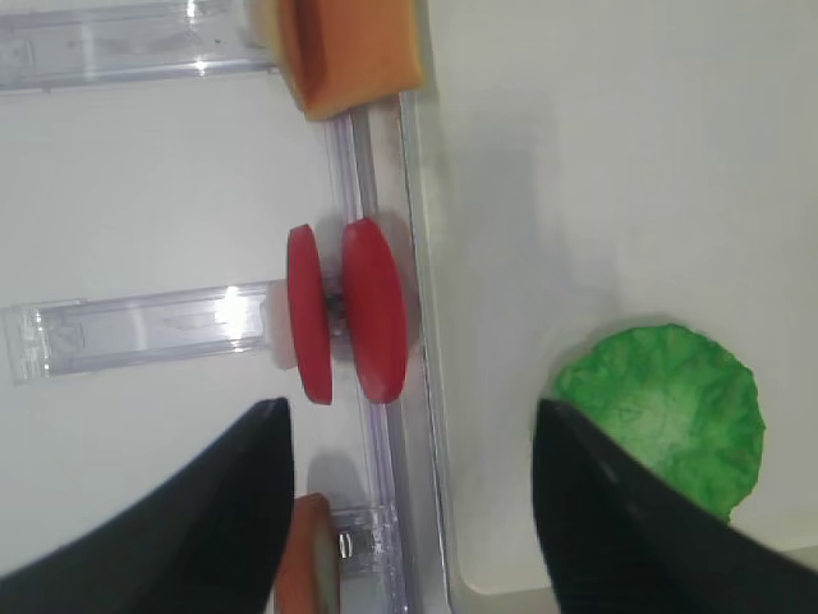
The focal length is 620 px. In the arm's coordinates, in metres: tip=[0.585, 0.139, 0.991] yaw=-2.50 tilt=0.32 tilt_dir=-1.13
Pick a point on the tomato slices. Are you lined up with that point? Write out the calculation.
Tomato slices: at (352, 314)
Where the gripper would land: (388, 332)
Error right in the image ≈ -0.015 m
Error up in the image ≈ 0.001 m
Image right, in the arm's axes = (cos(yaw), sin(yaw)) = (cos(-2.50), sin(-2.50)) = (-0.801, -0.598)
Image up, in the arm's axes = (-sin(yaw), cos(yaw)) = (0.598, -0.801)
Move = error right × image right + error up × image up = -0.015 × (-0.801, -0.598) + 0.001 × (0.598, -0.801) = (0.013, 0.008) m
Target = tip + move = (0.585, 0.139) + (0.013, 0.008) = (0.598, 0.147) m
Length of the move = √(0.013² + 0.008²) = 0.015 m
Lined up (within 0.02 m)? 0.015 < 0.02, so yes
